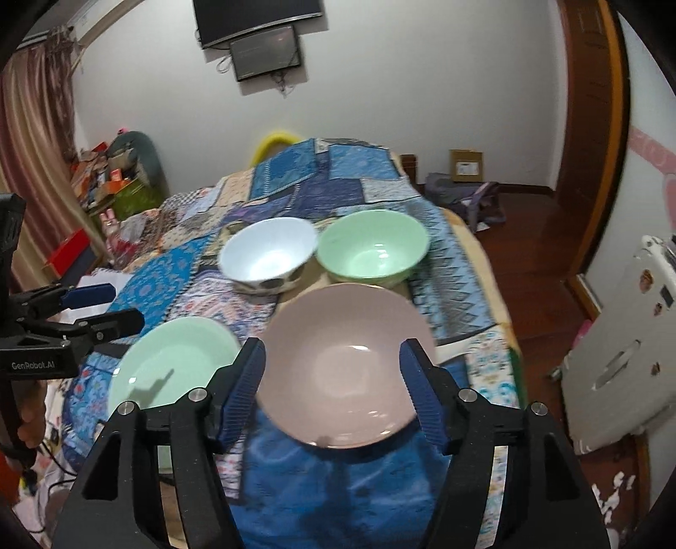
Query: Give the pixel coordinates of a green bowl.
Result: x=372, y=249
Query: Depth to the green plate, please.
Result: 27 centimetres.
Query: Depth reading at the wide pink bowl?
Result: 25 centimetres.
